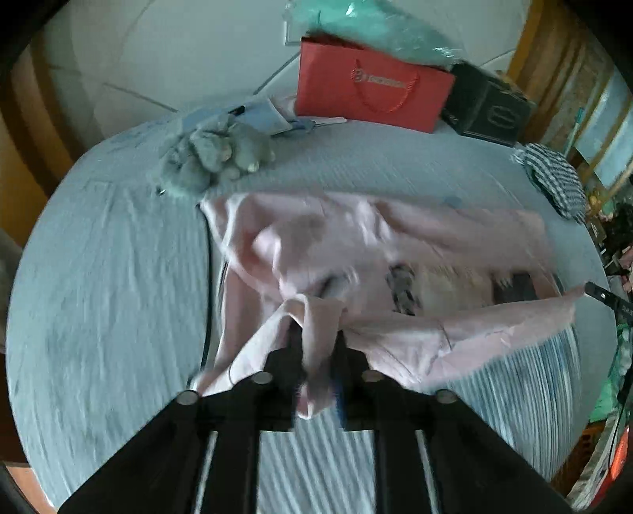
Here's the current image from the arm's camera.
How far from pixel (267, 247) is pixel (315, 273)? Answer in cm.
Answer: Estimated: 5.2 centimeters.
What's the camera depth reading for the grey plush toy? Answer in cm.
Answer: That's 25.7 centimeters.
